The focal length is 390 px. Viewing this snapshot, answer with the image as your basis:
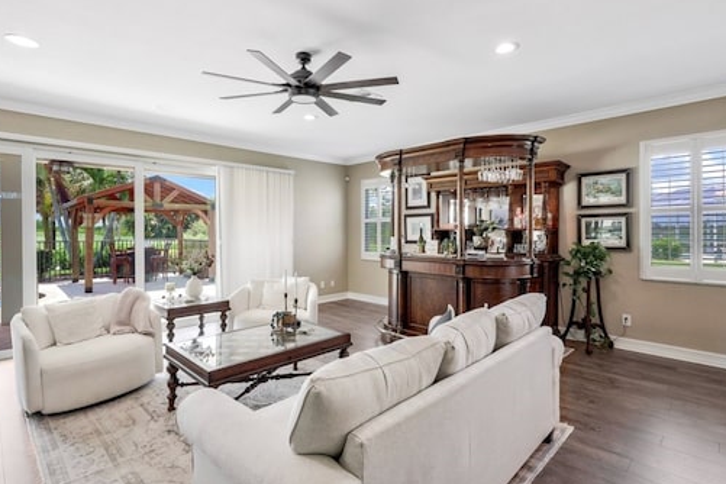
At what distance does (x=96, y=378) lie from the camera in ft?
9.30

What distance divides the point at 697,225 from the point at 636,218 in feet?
1.65

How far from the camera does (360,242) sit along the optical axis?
7393 millimetres

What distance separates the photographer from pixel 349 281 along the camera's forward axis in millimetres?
7577

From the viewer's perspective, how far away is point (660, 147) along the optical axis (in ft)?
13.7

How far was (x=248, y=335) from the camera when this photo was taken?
10.4 ft

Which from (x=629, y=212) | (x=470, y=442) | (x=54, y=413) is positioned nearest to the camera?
(x=470, y=442)

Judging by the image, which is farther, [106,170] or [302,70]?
[106,170]

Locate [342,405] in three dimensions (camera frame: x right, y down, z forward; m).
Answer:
(-0.06, 0.50, 1.19)

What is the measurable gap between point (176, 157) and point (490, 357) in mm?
4759

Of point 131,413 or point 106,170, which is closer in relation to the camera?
point 131,413

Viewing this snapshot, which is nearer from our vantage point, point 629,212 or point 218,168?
point 629,212

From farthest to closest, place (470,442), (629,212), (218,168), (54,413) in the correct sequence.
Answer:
(218,168) > (629,212) > (54,413) > (470,442)

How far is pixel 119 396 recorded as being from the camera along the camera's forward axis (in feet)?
9.89

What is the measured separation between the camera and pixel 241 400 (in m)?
2.96

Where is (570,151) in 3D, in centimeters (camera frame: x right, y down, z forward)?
(248, -109, 479)

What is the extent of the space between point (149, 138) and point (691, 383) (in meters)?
6.26

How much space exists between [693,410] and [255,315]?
373cm

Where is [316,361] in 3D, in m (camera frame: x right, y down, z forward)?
(-0.48, 1.20, 3.91)

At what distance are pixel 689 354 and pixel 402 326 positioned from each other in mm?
2886

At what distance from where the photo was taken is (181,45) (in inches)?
111

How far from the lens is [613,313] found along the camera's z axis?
4.51m

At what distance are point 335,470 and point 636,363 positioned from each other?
399 centimetres
